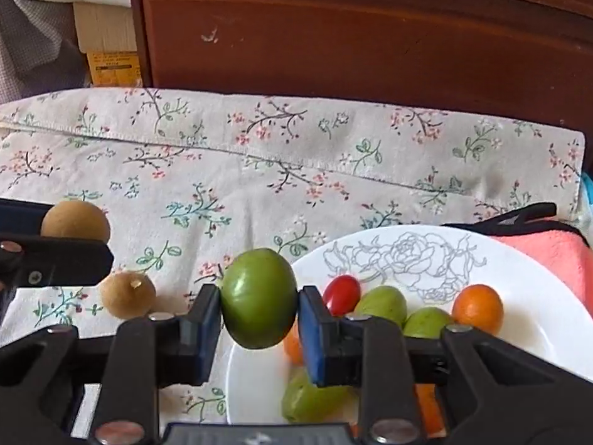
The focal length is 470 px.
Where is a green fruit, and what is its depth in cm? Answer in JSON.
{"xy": [257, 286], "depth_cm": 13.4}
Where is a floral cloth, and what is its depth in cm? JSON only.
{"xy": [198, 179], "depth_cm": 35.4}
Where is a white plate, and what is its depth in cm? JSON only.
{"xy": [428, 261], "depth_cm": 26.7}
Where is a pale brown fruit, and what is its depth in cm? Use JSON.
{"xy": [69, 218], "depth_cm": 16.2}
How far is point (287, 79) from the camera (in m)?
0.38
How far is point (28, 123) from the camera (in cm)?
40.4
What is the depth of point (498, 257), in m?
0.26
